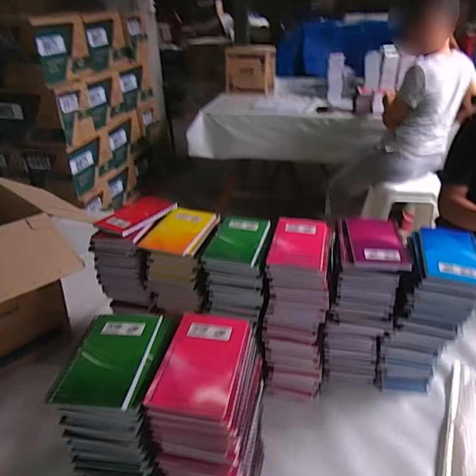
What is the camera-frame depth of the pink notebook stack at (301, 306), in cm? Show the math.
Edge pixels: (301, 218), (292, 395)
Physical span across the line of sight ≈ 31.7 cm
Span in pixels = √((301 − 292)² + (395 − 218)²) = 177 px
Focal length ≈ 400 px
Depth = focal length × physical span / span in pixels = 400 × 31.7 / 177 = 71.6 cm
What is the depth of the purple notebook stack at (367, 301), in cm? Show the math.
Edge pixels: (377, 220), (359, 383)
Physical span across the line of sight ≈ 29.3 cm
Span in pixels = √((377 − 359)² + (383 − 220)²) = 164 px
Depth = focal length × physical span / span in pixels = 400 × 29.3 / 164 = 71.5 cm
